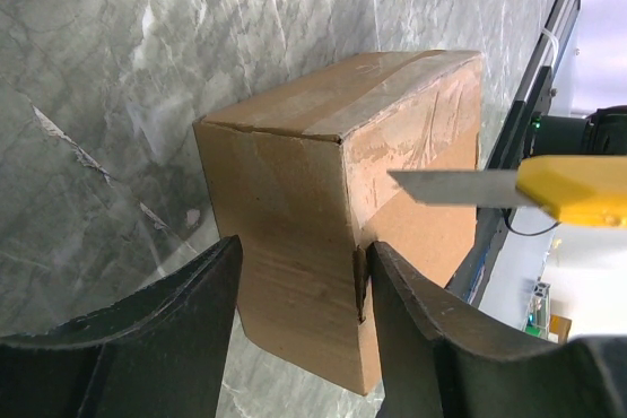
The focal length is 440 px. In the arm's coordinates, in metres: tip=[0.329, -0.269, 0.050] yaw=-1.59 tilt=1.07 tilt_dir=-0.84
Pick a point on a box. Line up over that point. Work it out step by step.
Box: pixel (298, 157)
Where the gripper would land: (304, 249)
Offset right in the picture ≈ -0.013 m
Offset up in the picture ≈ 0.034 m
Picture right, in the arm's axes = (cos(yaw), sin(yaw)) = (cos(-1.59), sin(-1.59)) = (-0.019, -1.000)
Picture up, in the arm's axes = (-sin(yaw), cos(yaw)) = (1.000, -0.019)
Move = offset right × picture right + offset up × picture up = -0.013 × (-0.019, -1.000) + 0.034 × (1.000, -0.019) = (0.034, 0.012) m
Target = tip + move = (0.329, -0.269) + (0.034, 0.012) = (0.363, -0.257) m
Length of the move = √(0.034² + 0.012²) = 0.036 m
Lined up to begin with (within 0.02 m)? 0.036 ≥ 0.02, so no
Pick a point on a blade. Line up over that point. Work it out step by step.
Blade: pixel (437, 188)
Where the gripper would land: (304, 249)
Offset right in the picture ≈ -0.015 m (measured in the arm's xy plane; from this camera angle, the point appears right of the landing spot)
Offset up in the picture ≈ 0.032 m
Picture right, in the arm's axes = (cos(yaw), sin(yaw)) = (cos(-1.59), sin(-1.59)) = (-0.019, -1.000)
Picture up, in the arm's axes = (-sin(yaw), cos(yaw)) = (1.000, -0.019)
Move = offset right × picture right + offset up × picture up = -0.015 × (-0.019, -1.000) + 0.032 × (1.000, -0.019) = (0.032, 0.014) m
Target = tip + move = (0.329, -0.269) + (0.032, 0.014) = (0.361, -0.255) m
Length of the move = √(0.032² + 0.014²) = 0.035 m
Lined up to begin with (within 0.02 m)? 0.035 ≥ 0.02, so no
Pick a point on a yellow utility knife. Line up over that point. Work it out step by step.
Yellow utility knife: pixel (585, 191)
Where the gripper would land: (304, 249)
Offset right in the picture ≈ -0.009 m (measured in the arm's xy plane; from this camera angle, the point appears right of the landing spot)
Offset up in the picture ≈ 0.034 m
Picture right, in the arm's axes = (cos(yaw), sin(yaw)) = (cos(-1.59), sin(-1.59)) = (-0.019, -1.000)
Picture up, in the arm's axes = (-sin(yaw), cos(yaw)) = (1.000, -0.019)
Move = offset right × picture right + offset up × picture up = -0.009 × (-0.019, -1.000) + 0.034 × (1.000, -0.019) = (0.034, 0.008) m
Target = tip + move = (0.329, -0.269) + (0.034, 0.008) = (0.363, -0.261) m
Length of the move = √(0.034² + 0.008²) = 0.035 m
Lined up to begin with (within 0.02 m)? 0.035 ≥ 0.02, so no
